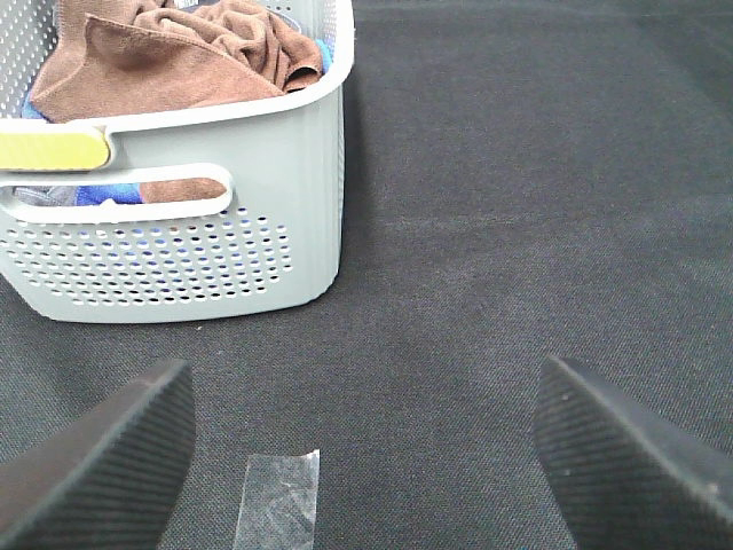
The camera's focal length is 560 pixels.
If you cut the picture in two and binned the half with the towel at 128,56, which half, right or left, did you bin?

left

If the grey cloth at 541,194 gets towed away from the middle of the image, which side goes last, right or left?

left

After a horizontal flip (left swapped with right), which half of the image would the towel at 128,56 be in, left or right?

right

If the robot kept only the right half of the image, would the part of the grey cloth at 541,194 still be visible?

yes

